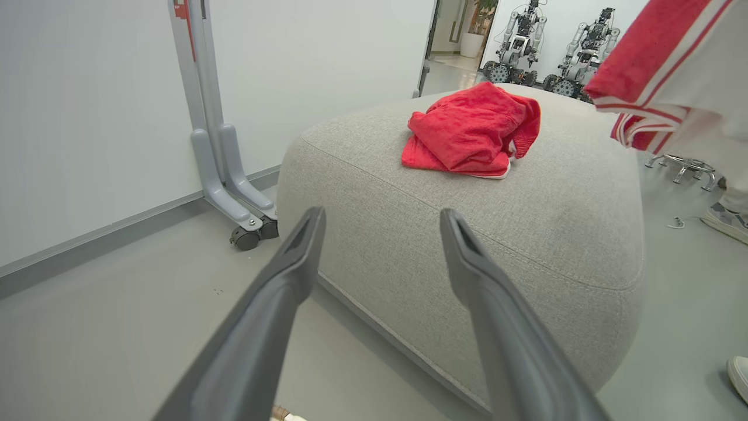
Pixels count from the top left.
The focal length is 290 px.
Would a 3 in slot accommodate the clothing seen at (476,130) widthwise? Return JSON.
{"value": false}
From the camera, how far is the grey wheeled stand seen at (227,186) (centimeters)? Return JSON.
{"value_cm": 76.3}
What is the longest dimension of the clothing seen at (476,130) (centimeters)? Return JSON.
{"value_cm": 17.0}
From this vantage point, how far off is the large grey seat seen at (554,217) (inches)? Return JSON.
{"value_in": 12.8}
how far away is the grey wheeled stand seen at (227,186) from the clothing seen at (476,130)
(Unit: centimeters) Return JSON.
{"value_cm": 66.7}
